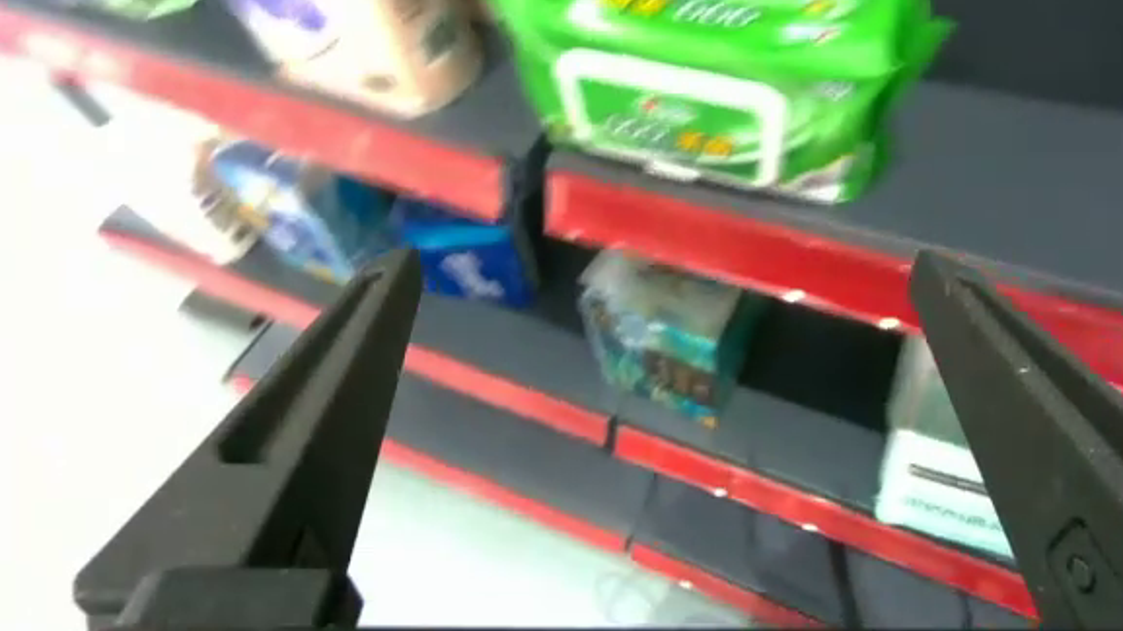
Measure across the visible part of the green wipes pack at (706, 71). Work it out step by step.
True span ≈ 19.4 cm
Opposite edges: (514, 53), (901, 90)
Span in the image = √((901 − 514)² + (90 − 53)²) = 389 px
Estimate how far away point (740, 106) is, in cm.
29.1
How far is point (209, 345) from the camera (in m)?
1.348
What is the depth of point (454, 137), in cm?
41.7
